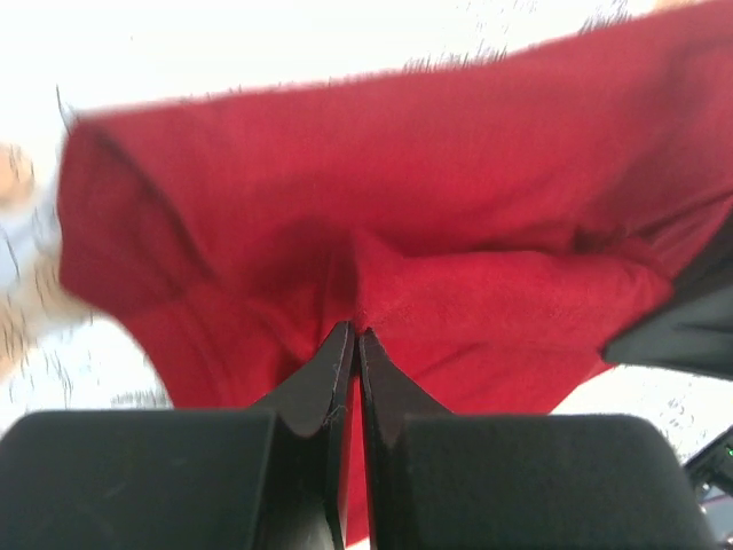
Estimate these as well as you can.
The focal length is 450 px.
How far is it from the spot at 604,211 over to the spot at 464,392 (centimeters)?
about 13.7 cm
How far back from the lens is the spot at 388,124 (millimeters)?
about 179 mm
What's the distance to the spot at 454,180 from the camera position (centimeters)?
about 20.5 cm
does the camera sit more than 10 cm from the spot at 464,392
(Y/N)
Y
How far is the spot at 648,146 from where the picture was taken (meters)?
about 0.269 m
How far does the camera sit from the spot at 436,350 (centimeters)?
about 22.7 cm
